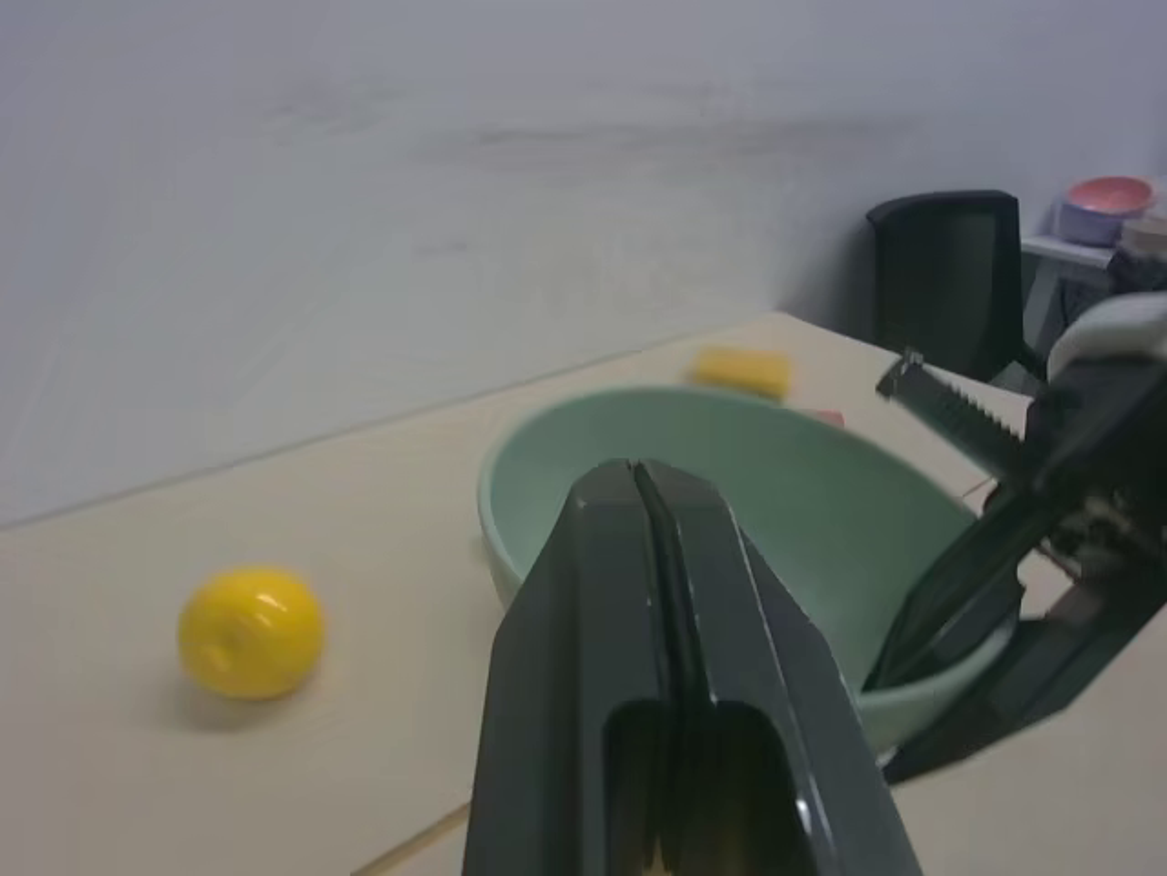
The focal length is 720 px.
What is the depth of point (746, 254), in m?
0.858
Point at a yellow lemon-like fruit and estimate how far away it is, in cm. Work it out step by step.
Location: (252, 632)
Edges: (177, 633), (323, 633)
Size in the image = 323 − 177 = 146 px
Actual size ≈ 6.8 cm
Distance = focal length × actual size / size in the image = 720 × 6.8 / 146 = 33.5 cm
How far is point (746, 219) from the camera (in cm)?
83.7
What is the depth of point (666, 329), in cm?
82.6
